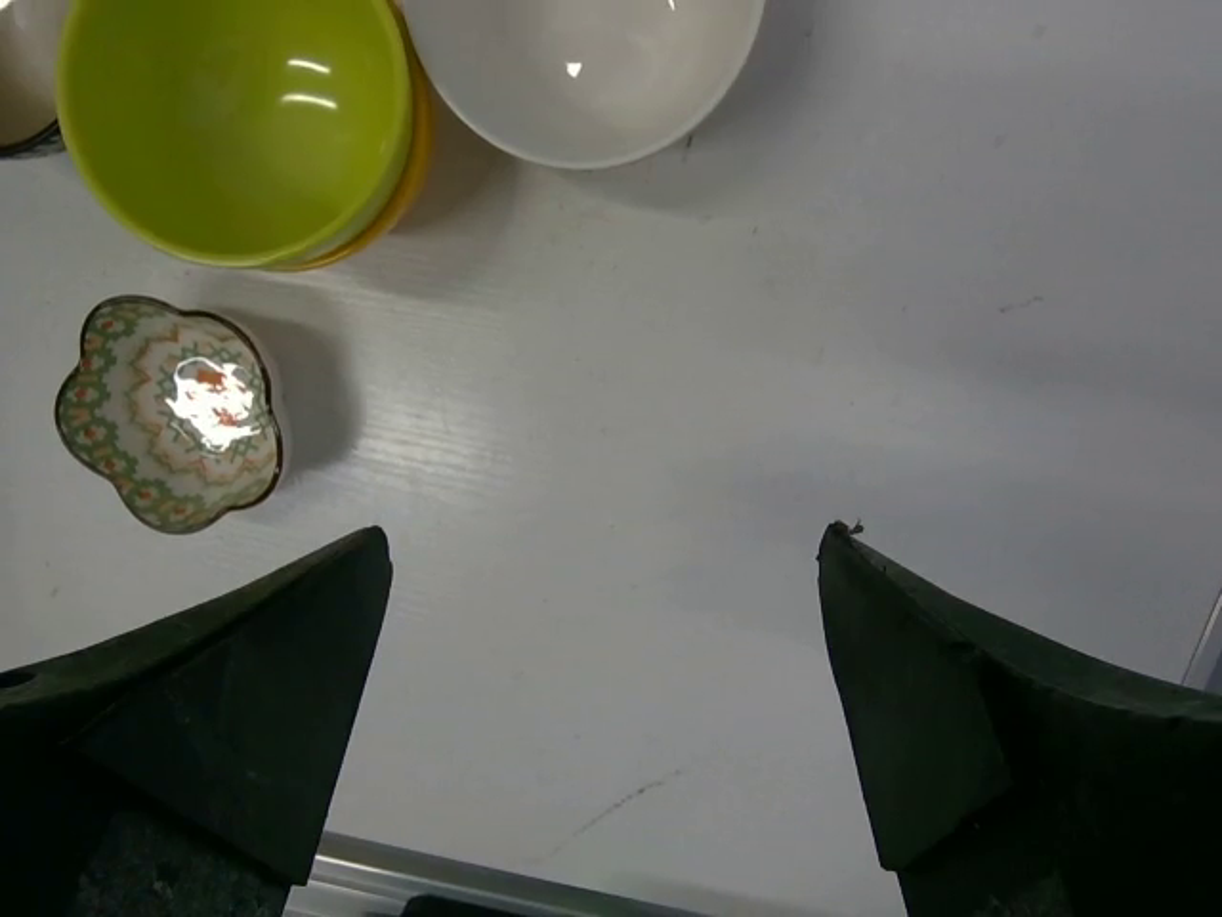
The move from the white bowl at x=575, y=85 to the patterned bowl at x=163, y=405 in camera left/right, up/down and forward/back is 7.4 inches left, 4.9 inches down and 1.6 inches forward.
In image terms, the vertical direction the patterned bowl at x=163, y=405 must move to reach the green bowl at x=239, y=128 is up.
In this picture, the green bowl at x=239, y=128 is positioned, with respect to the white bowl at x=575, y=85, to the left.
